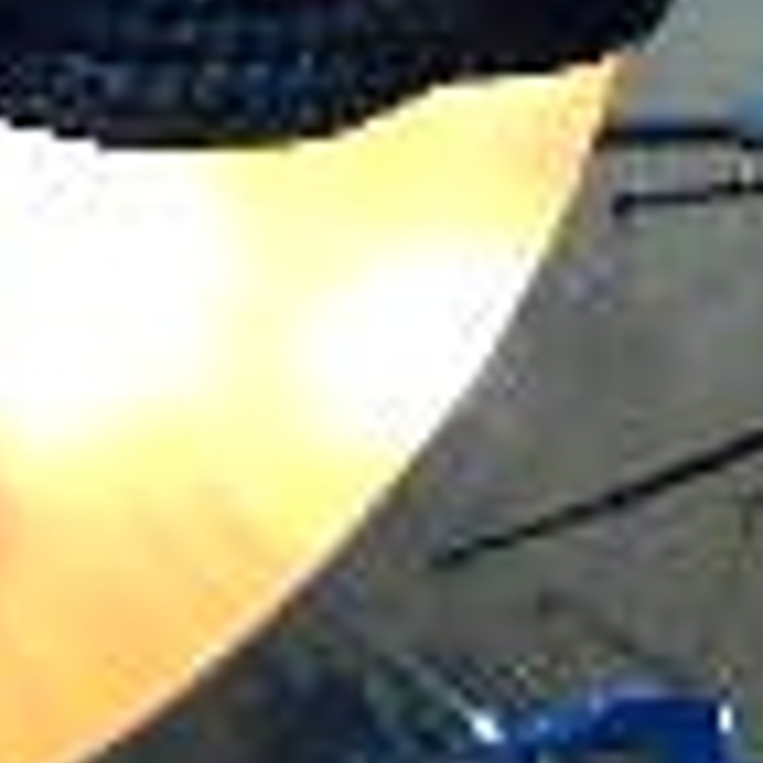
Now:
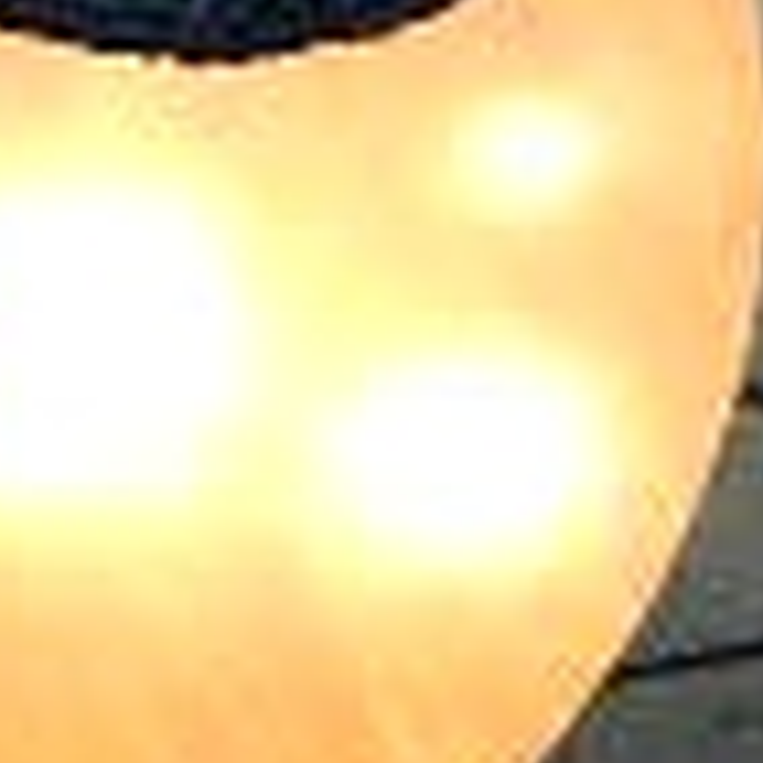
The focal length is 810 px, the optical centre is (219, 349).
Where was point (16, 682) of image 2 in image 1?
out of view
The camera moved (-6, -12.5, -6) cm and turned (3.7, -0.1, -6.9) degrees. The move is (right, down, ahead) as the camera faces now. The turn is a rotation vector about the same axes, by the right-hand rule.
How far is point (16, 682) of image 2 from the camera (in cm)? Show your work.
In image 1: out of view, so can't triangulate
Estimated depth ≈ 23.8 cm
